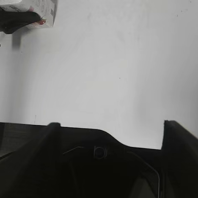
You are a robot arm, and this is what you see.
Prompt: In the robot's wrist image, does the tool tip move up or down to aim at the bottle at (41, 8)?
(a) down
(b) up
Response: b

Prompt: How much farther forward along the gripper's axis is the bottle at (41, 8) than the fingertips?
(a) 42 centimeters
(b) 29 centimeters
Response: b

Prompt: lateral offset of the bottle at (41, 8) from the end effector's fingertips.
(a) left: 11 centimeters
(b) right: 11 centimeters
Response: a

